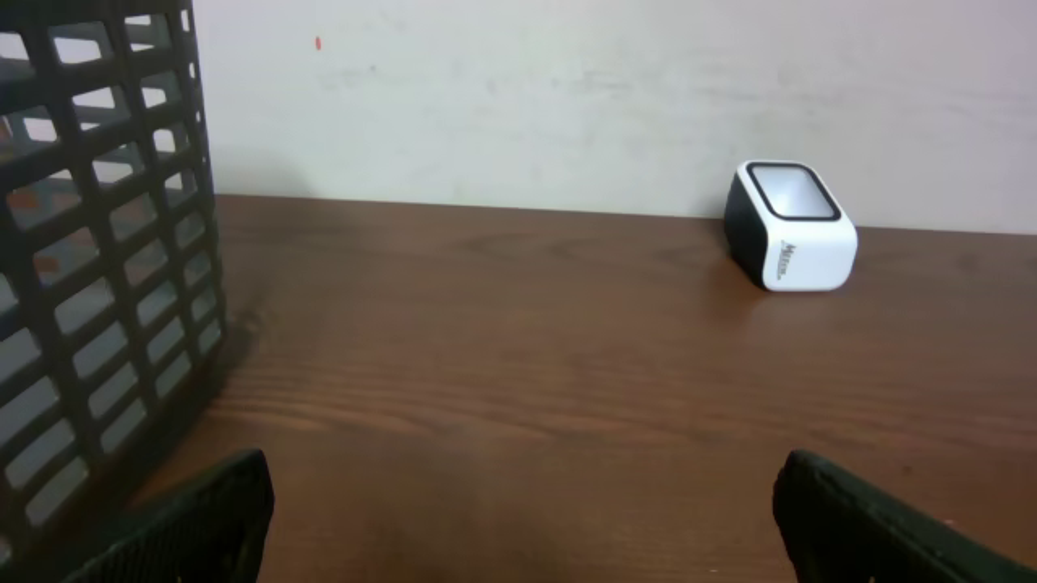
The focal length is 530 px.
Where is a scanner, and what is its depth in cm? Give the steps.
Location: (791, 225)
Opposite edges: (725, 225), (854, 225)
Apparent size = 854 - 725 = 129 px
Actual size ≈ 11.6 cm
Depth = focal length × actual size / apparent size = 530 × 11.6 / 129 = 47.7 cm
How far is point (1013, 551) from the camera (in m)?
0.27
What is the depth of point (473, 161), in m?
0.58
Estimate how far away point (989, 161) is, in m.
0.58
